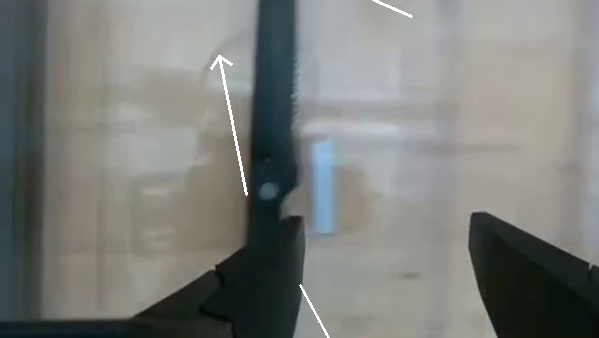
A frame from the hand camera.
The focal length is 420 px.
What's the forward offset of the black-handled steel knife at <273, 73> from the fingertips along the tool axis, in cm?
7.3 cm
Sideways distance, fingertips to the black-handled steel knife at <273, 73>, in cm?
left: 3.9 cm
